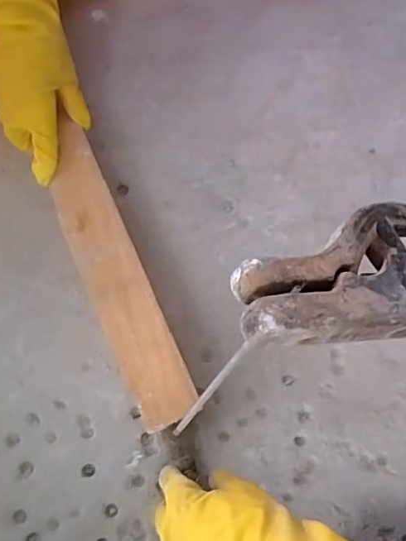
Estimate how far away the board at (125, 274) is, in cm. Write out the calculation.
Opposite edges: (60, 112), (188, 411)
Real span ≈ 34.9 cm
Span in the image = √((188 − 60)² + (411 − 112)²) = 325 px
Focal length ≈ 500 px
Distance from the camera = focal length × real span ÷ span in the image = 500 × 34.9 ÷ 325 = 53.7 cm
